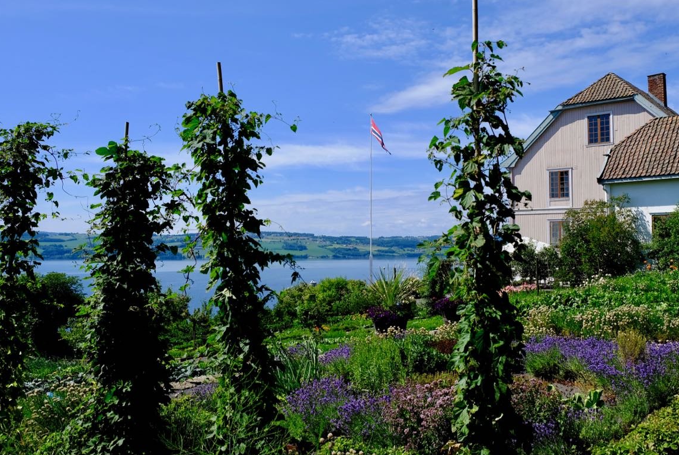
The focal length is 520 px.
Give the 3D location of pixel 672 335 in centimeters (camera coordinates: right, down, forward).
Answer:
(539, 175, 840)

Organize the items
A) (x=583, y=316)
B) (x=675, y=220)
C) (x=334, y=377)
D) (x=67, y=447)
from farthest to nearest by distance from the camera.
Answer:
(x=675, y=220), (x=583, y=316), (x=334, y=377), (x=67, y=447)

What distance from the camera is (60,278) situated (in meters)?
13.3

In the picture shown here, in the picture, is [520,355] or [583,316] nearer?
[520,355]

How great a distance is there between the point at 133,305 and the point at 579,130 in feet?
74.9

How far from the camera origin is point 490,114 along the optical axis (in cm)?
366

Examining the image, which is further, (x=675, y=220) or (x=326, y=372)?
(x=675, y=220)

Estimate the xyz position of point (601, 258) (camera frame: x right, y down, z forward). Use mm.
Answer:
(9613, 1142, 18994)

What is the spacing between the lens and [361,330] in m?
11.9

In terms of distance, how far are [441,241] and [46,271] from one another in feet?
39.6

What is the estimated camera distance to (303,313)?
14844 mm

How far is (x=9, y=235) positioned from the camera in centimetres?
599

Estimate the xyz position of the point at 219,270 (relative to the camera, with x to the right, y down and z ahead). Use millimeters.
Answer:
(-1030, 368, 4428)

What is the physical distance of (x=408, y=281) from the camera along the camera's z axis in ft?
51.5

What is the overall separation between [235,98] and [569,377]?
5605mm

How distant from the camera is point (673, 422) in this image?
469cm

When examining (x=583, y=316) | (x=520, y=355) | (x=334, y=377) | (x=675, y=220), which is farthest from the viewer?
(x=675, y=220)

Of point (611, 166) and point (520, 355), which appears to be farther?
point (611, 166)

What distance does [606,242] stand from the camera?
18.9 m

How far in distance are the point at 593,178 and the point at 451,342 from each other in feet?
58.0

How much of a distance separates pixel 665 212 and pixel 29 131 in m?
20.4

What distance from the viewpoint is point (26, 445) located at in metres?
4.96

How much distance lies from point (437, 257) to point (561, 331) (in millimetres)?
6618
